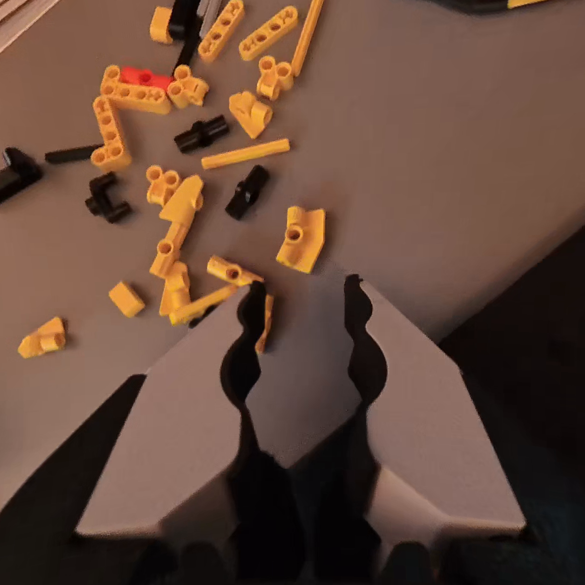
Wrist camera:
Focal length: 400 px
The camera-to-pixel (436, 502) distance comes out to sixty-two millimetres.
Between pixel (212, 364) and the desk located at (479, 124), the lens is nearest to pixel (212, 364).
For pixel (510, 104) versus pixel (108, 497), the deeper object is pixel (510, 104).
